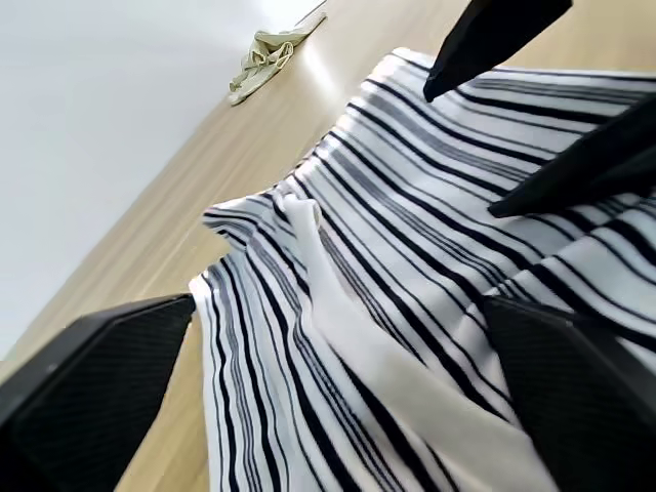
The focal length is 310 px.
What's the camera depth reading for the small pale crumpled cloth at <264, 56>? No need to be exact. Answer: 57 cm
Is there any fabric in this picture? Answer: Yes, there is fabric in the picture.
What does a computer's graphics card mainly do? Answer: It mainly produces the images that are shown on the screen.
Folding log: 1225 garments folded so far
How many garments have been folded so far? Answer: So far, 1225 garments have been folded.
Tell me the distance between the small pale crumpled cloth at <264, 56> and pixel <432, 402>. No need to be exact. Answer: 65 cm
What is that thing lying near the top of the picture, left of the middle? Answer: It looks like a crumpled, pale piece of cloth.
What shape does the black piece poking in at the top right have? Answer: It is long and narrow, tapering toward its lower end.
